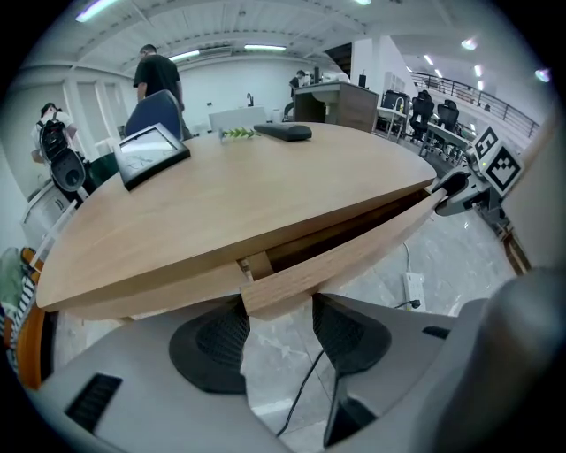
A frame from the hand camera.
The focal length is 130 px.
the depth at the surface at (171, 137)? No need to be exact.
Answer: 7 inches
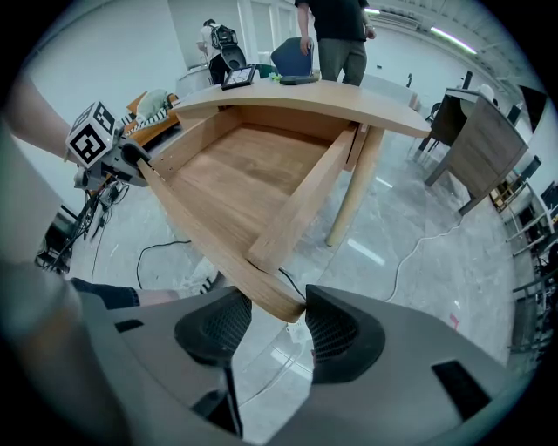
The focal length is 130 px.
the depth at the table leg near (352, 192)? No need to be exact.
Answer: 11 inches
